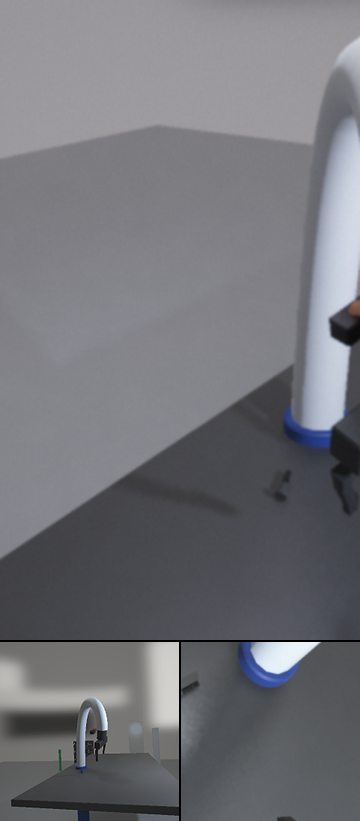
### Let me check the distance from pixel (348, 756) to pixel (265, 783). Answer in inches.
6.1 in.

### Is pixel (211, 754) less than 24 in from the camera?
Yep.

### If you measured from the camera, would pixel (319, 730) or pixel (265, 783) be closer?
Pixel (265, 783).

